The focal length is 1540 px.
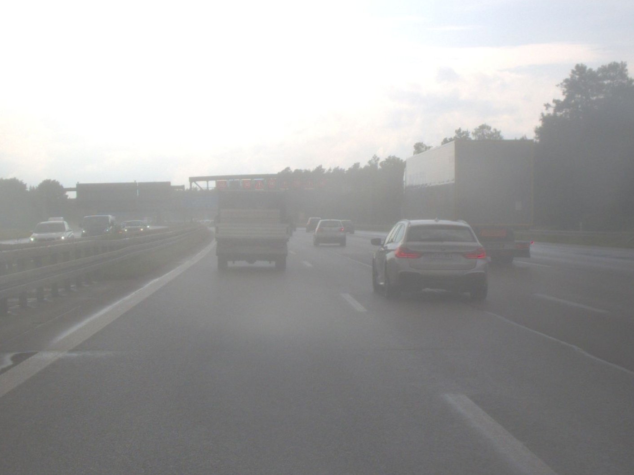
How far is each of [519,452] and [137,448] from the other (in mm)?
2507

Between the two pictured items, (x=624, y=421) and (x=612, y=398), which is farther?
(x=612, y=398)

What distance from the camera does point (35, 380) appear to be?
14.2 meters

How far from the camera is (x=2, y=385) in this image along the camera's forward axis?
13921 mm

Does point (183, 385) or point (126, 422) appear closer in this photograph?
point (126, 422)

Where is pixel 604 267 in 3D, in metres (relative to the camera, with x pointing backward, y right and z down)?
(-48.09, 8.92, 0.93)

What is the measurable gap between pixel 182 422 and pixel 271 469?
2.21 m

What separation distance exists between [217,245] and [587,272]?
42.1 ft

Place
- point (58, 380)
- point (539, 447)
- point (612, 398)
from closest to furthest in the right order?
point (539, 447) → point (612, 398) → point (58, 380)

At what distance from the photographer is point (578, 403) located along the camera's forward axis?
41.2ft

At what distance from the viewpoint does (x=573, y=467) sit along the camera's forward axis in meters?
9.43

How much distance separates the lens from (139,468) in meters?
9.20

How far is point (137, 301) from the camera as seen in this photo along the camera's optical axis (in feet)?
88.6

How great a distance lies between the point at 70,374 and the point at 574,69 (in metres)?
35.8

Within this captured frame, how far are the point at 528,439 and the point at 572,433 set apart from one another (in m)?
0.47

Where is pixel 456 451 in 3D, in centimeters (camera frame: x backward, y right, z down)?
(-1026, 93, 142)

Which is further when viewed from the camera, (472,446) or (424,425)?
(424,425)

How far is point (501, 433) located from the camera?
1086 centimetres

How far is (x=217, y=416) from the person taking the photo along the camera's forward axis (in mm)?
11654

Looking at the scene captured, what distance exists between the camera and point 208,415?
11.9 meters

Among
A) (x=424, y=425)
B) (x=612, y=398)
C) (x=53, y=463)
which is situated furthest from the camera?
(x=612, y=398)

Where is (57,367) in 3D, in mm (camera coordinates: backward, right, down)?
(-15417, -2604, 1302)

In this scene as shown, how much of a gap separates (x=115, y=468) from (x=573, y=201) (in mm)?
40019
